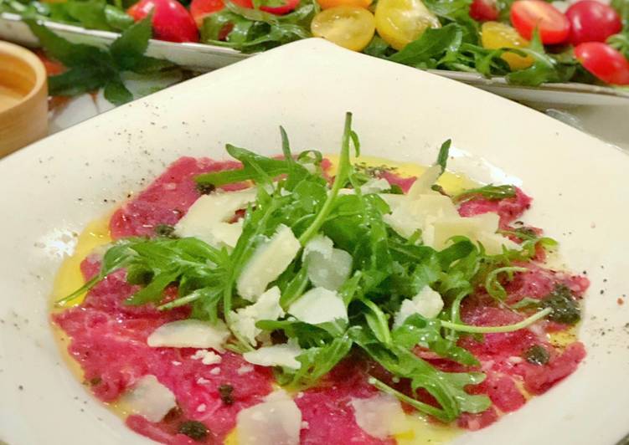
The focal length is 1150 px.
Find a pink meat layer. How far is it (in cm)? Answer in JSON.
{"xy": [321, 404], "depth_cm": 32.6}
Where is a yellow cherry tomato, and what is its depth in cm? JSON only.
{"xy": [345, 26], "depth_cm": 51.6}
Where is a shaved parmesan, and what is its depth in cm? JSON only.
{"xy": [472, 232], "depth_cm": 36.2}
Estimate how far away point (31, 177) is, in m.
0.37
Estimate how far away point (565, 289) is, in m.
0.37
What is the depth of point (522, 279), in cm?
36.9
